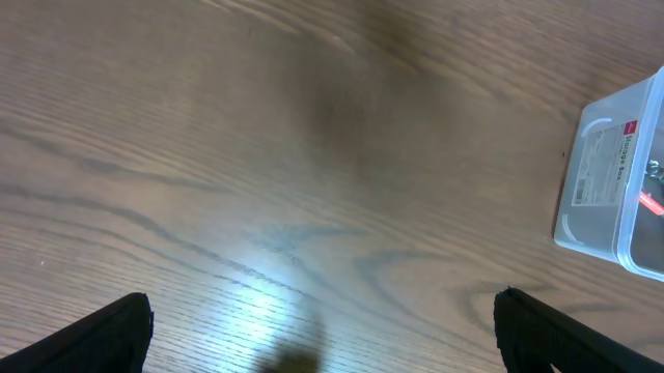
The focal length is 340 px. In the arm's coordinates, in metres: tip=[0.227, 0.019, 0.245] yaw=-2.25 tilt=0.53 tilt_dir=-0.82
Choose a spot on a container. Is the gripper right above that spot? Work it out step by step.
Container: at (609, 227)
Spot straight below the gripper: (312, 235)
Gap right in the image ≈ 0.252 m
Gap up in the image ≈ 0.013 m
Image right, in the arm's axes = (cos(yaw), sin(yaw)) = (cos(-2.25), sin(-2.25)) = (-0.628, -0.778)
Image up, in the arm's axes = (-sin(yaw), cos(yaw)) = (0.778, -0.628)
Move = gap right × image right + gap up × image up = 0.252 × (-0.628, -0.778) + 0.013 × (0.778, -0.628) = (-0.148, -0.204) m
Target = tip + move = (0.227, 0.019) + (-0.148, -0.204) = (0.079, -0.185) m
Length of the move = √((-0.148)² + (-0.204)²) = 0.252 m
Lined up (within 0.02 m)? 0.252 ≥ 0.02, so no
